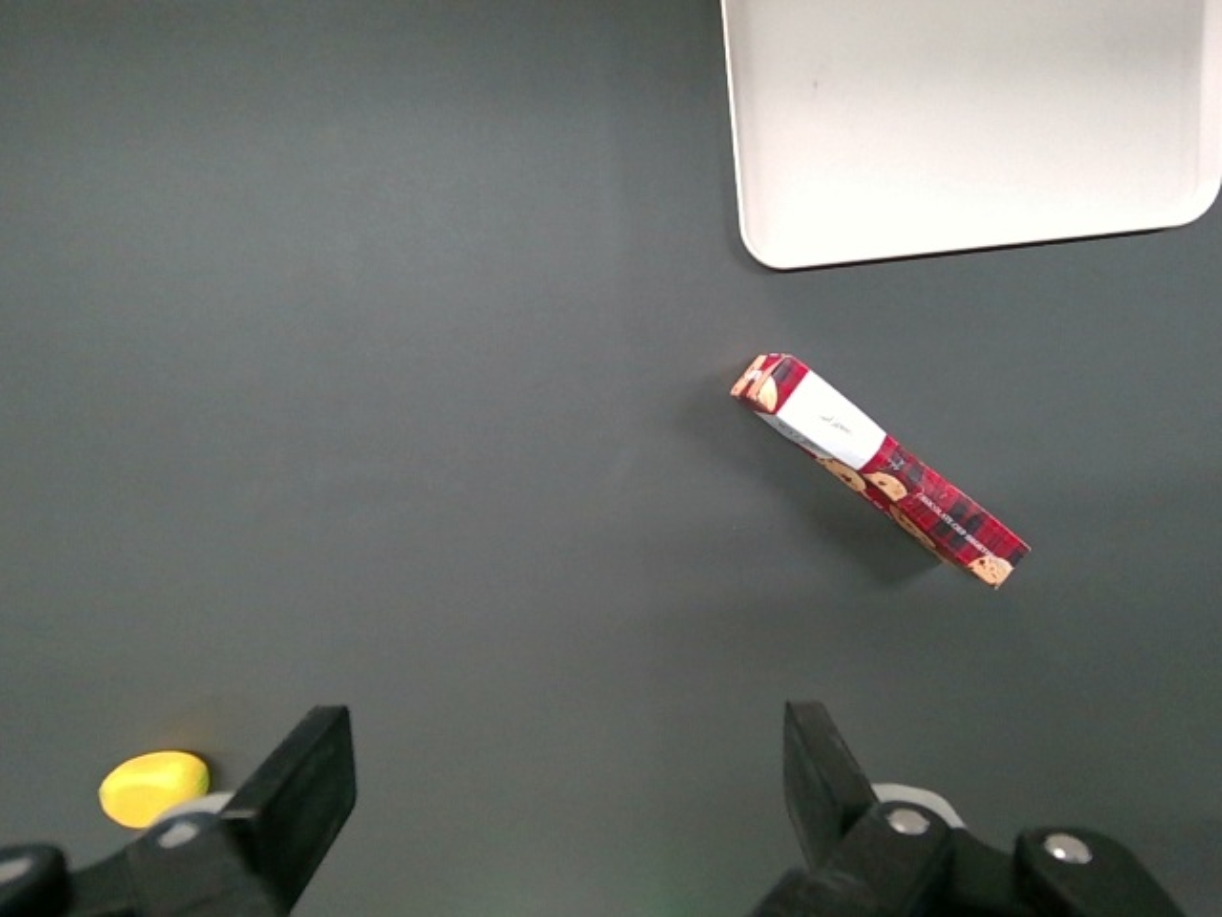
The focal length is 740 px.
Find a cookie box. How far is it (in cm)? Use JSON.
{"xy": [879, 467], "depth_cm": 52.1}
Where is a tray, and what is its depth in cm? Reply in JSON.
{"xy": [764, 241], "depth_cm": 57.1}
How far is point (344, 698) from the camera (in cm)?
62.9
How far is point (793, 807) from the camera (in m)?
0.140
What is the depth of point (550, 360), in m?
0.584
